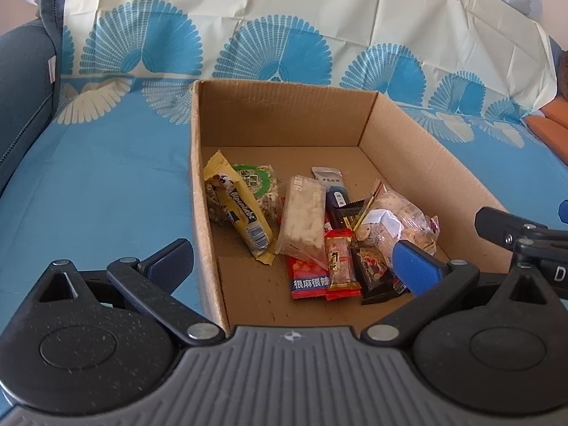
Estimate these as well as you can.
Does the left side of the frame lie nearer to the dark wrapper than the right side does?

no

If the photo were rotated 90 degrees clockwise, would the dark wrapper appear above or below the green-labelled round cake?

below

